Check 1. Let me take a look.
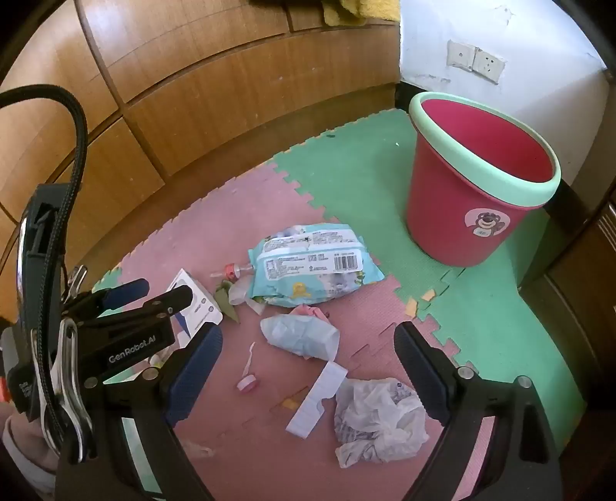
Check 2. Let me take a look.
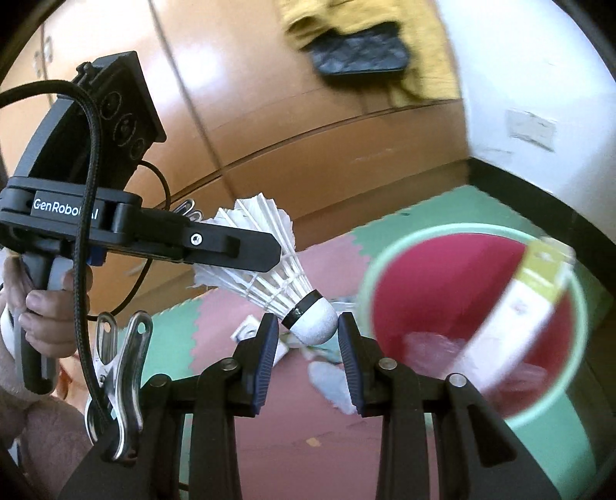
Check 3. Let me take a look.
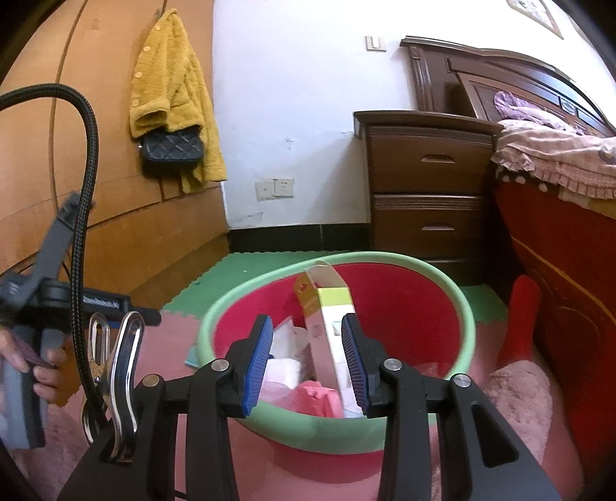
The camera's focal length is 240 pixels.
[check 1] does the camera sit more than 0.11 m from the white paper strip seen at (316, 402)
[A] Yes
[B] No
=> [A] Yes
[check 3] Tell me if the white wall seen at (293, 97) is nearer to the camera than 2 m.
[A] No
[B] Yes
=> [B] Yes
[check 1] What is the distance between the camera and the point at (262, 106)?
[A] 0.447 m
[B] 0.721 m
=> [A] 0.447 m
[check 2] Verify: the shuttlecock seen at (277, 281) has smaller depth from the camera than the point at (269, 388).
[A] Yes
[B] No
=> [A] Yes
